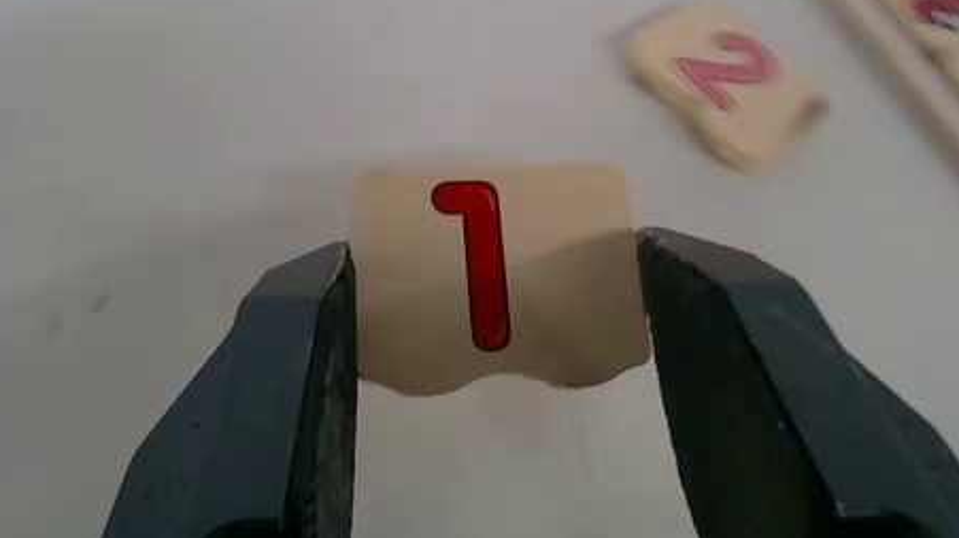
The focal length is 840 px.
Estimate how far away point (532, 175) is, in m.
0.10
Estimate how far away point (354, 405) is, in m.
0.09
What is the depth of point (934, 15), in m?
0.18
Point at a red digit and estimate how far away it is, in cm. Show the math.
Pixel: (470, 198)
Edges: (460, 182), (508, 345)
Span in pixels = √((508 - 460)² + (345 - 182)²) = 170 px
Real span ≈ 2.0 cm
Depth = focal length · real span / span in pixels = 840 · 2.0 / 170 = 9.9 cm
